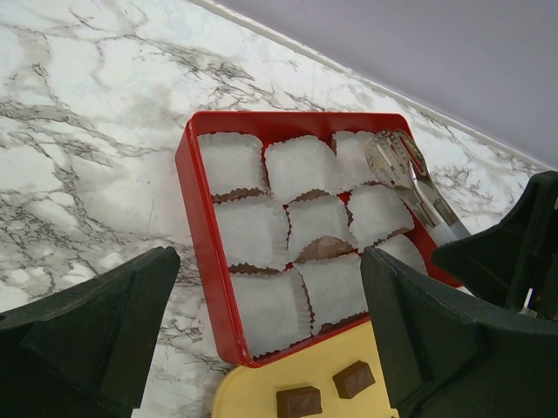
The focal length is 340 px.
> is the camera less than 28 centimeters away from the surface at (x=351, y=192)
no
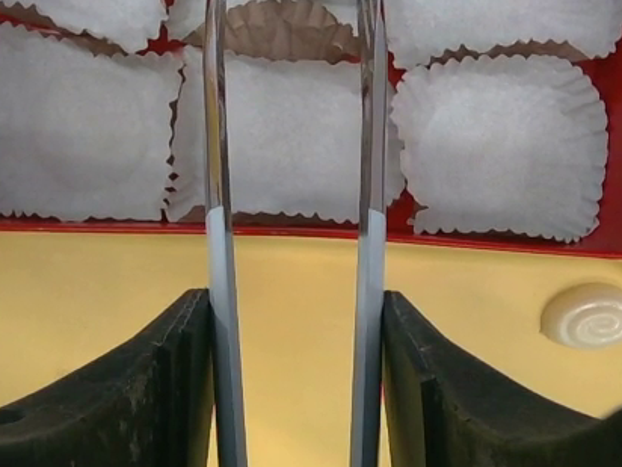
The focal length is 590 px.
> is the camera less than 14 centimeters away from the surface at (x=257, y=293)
no
